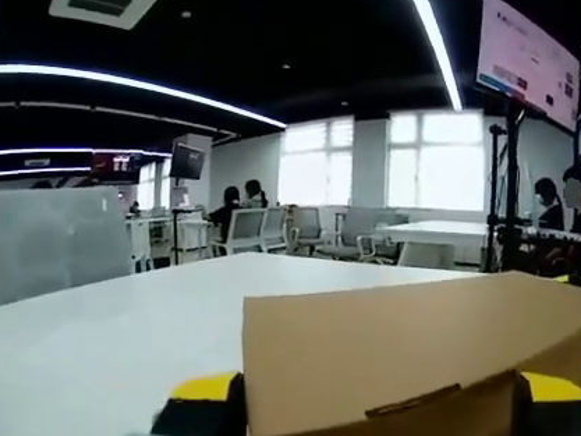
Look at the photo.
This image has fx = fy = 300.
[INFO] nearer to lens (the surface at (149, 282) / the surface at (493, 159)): surface at (149, 282)
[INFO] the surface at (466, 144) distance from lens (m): 4.17
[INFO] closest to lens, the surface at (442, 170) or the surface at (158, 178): surface at (442, 170)
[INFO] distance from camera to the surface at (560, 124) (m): 0.69
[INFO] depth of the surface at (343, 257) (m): 3.63
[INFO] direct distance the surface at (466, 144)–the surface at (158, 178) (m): 5.94
